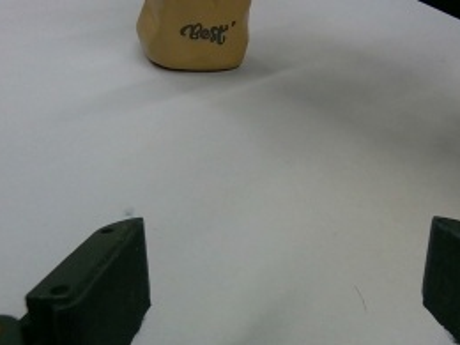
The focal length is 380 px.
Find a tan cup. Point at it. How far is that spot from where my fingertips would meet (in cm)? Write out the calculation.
Where the fingertips would meet: at (291, 234), depth ≈ 11.2 cm
Tan cup: at (191, 30), depth ≈ 26.4 cm
Ahead = object depth − fingertip depth = 26.4 − 11.2 = 15.2 cm
Right of the fingertips ≈ -5.4 cm
Down from the fingertips ≈ -13.2 cm
Total distance = √(ahead² + right² + down²) = √(15.2² + (-5.4)² + (-13.2)²) = 20.8 cm
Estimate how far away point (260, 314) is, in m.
0.16
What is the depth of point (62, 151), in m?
0.21
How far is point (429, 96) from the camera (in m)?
0.34
